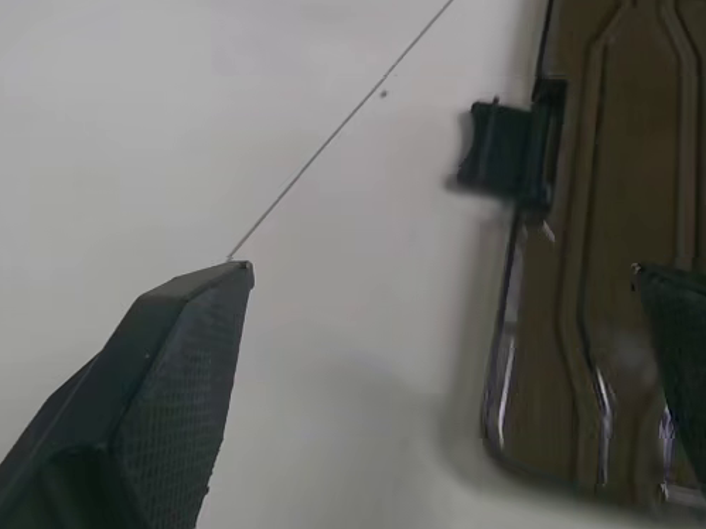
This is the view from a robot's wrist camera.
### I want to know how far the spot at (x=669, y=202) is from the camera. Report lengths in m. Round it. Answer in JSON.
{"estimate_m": 0.16}

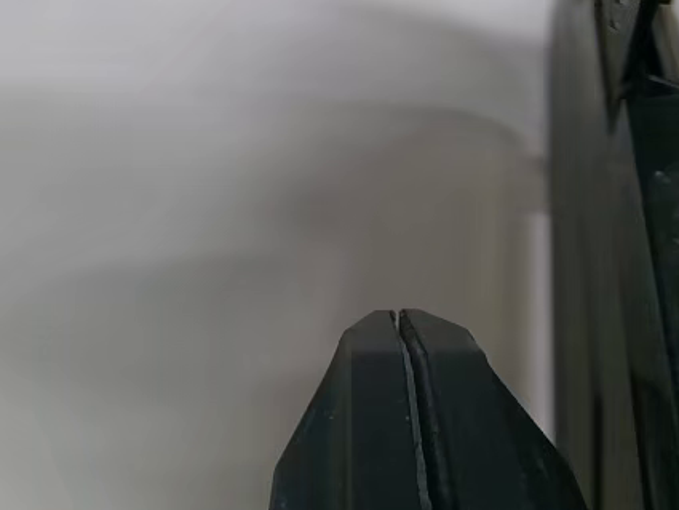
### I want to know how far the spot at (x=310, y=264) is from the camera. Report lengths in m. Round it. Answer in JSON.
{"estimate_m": 0.15}

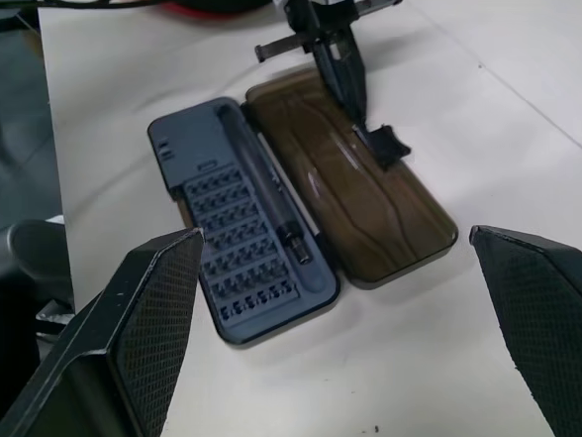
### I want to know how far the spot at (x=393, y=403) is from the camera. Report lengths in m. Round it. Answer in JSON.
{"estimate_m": 0.21}

